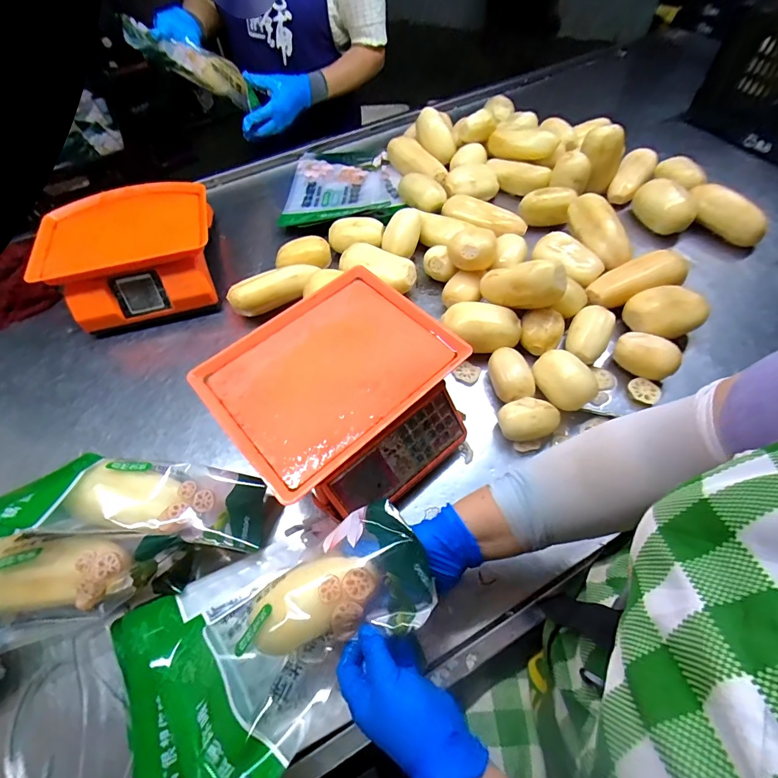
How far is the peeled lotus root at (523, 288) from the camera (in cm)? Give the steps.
Edge pixels: (479, 290), (566, 280)
Actual span: about 13.7 cm
Apparent span = sqrt((566 - 479)^2 + (290 - 280)^2) = 88 px
Focal length: about 390 px
Depth = focal length * actual span / apparent span = 390 * 13.7 / 88 = 60.7 cm
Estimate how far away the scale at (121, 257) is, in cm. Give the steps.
Edge pixels: (23, 274), (211, 276)
Actual span: about 34.6 cm
Apparent span = sqrt((211 - 23)^2 + (276 - 274)^2) = 188 px
Depth = focal length * actual span / apparent span = 390 * 34.6 / 188 = 71.8 cm
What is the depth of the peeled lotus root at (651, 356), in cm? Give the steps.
Edge pixels: (614, 348), (680, 365)
Actual span: about 10.7 cm
Apparent span = sqrt((680 - 614)^2 + (365 - 348)^2) = 68 px
Depth = focal length * actual span / apparent span = 390 * 10.7 / 68 = 61.4 cm
